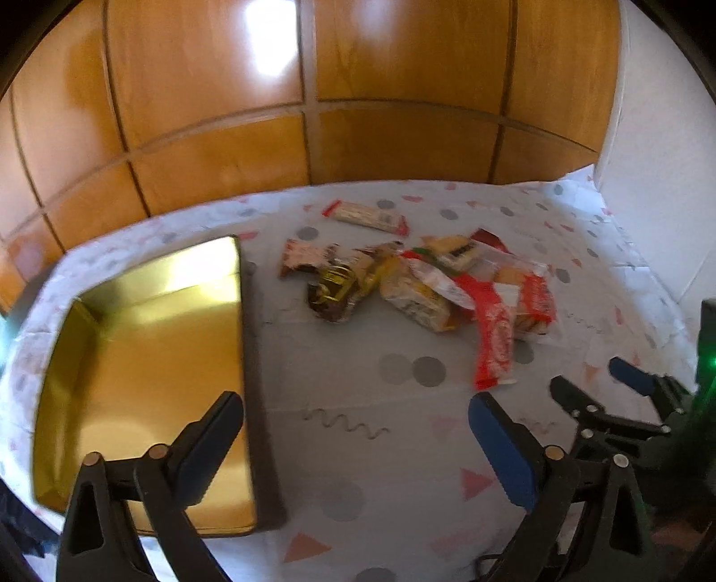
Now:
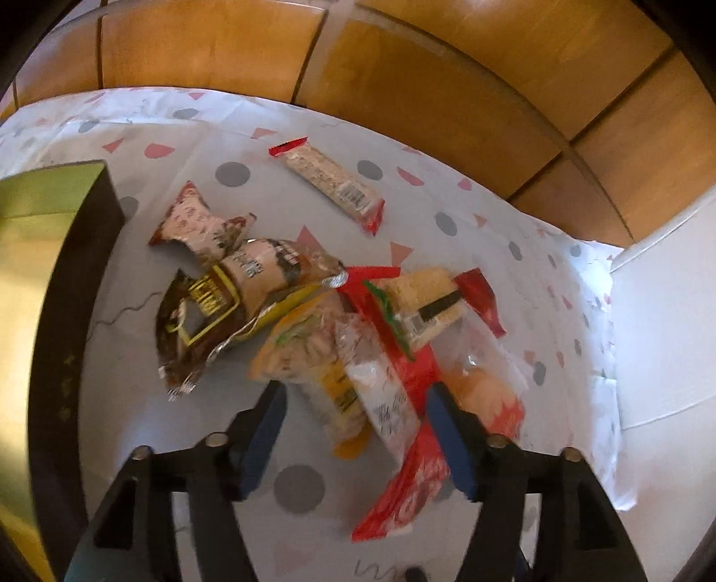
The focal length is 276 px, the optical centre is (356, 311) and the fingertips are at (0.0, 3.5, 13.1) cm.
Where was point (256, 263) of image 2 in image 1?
[355, 257]
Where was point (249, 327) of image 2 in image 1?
[364, 287]
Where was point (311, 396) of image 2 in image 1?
[416, 310]
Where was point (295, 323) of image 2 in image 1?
[388, 275]
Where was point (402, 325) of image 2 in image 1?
[443, 261]
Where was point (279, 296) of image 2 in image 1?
[372, 269]
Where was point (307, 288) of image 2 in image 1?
[385, 262]
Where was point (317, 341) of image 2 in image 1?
[403, 279]
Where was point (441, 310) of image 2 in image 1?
[465, 250]
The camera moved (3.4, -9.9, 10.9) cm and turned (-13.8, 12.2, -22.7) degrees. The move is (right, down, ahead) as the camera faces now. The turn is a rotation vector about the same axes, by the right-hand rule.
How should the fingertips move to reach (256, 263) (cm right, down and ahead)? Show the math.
In image 1: (355, 257)
Lens distortion: small
Corrected for the turn = (355, 257) rotated by (13.8, -12.2, 22.7) degrees = (331, 175)
Disparity in y = 175 - 263 = -88 px
Pixels from centre = 175 - 311 = -136 px
Depth = (focal length * move down - pixels from centre * move ahead) / disparity = (276 * (-9.9) - (-136) * 10.9) / (-88) = (-2732.4 - (-1482.4)) / (-88) = -1250 / (-88) = 14.2 cm
Right of the camera: about -5.5 cm
Down from the camera: about -2.6 cm
Offset = (right, down, depth) - fingertips = (-5.5, -2.6, 14.2) - (0.0, 3.5, 13.1) = (-5.5, -6.1, 1.1) cm
Would the fingertips close on that exact spot? no
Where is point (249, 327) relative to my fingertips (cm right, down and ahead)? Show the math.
In image 1: (364, 287)
Lens distortion: small
Corrected for the turn = (364, 287) rotated by (13.8, -12.2, 22.7) degrees = (328, 211)
Disparity in y = 211 - 327 = -116 px
Pixels from centre = 211 - 311 = -100 px
Depth = (focal length * move down - pixels from centre * move ahead) / disparity = (276 * (-9.9) - (-100) * 10.9) / (-116) = (-2732.4 - (-1090)) / (-116) = -1642.4 / (-116) = 14.2 cm
Right of the camera: about -5.7 cm
Down from the camera: about 0.9 cm
Offset = (right, down, depth) - fingertips = (-5.7, 0.9, 14.2) - (0.0, 3.5, 13.1) = (-5.7, -2.6, 1.1) cm
Would the fingertips close on that exact spot? no
